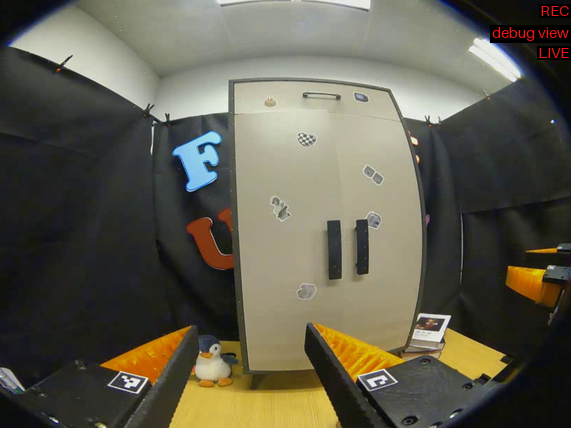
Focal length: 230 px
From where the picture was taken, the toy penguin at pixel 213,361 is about 22.2 inches away.
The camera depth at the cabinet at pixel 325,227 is 19.2 inches.
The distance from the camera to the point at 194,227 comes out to 39.4 inches.
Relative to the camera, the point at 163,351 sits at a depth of 3.6 inches.
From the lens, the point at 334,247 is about 18.7 inches away.
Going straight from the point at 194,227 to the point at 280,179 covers 26.7 inches.
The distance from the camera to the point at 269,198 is 19.1 inches.
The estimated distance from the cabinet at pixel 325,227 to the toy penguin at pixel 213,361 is 24.0 inches.
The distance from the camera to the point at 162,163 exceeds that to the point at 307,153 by 18.6 inches.
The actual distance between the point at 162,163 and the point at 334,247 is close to 37.2 inches.
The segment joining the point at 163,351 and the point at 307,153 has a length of 19.5 inches.
